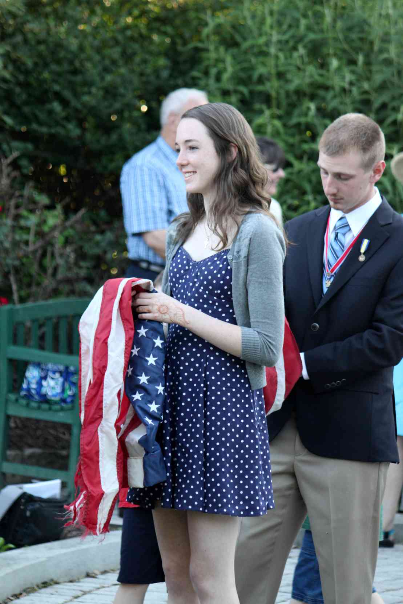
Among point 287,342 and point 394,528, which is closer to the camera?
point 287,342

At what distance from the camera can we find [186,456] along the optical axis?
5081 mm

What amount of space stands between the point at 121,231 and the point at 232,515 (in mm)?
8595

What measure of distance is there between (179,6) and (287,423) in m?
9.25

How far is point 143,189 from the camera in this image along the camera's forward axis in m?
10.0

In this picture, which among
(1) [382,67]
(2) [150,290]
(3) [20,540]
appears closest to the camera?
(2) [150,290]

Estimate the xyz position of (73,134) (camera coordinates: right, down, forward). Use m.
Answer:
(-1.04, -1.36, 13.57)

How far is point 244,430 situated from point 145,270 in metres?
5.00

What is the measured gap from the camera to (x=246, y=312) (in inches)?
203

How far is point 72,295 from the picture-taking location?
12747 millimetres

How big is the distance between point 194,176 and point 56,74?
27.3ft

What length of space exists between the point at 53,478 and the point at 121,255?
4039 mm

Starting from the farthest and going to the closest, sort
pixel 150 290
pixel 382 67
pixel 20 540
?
pixel 382 67
pixel 20 540
pixel 150 290

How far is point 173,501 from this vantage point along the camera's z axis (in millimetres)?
5110

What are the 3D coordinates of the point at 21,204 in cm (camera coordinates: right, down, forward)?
(-139, -75, 1294)

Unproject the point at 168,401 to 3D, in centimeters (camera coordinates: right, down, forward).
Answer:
(-10, 31, 519)

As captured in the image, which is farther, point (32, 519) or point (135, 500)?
point (32, 519)

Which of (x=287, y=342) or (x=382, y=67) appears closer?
(x=287, y=342)

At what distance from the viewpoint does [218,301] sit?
518 centimetres

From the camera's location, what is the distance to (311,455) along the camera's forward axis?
19.6ft

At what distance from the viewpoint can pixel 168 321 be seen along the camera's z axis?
16.5 ft

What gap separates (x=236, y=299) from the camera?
511 cm

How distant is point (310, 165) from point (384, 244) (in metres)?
6.90
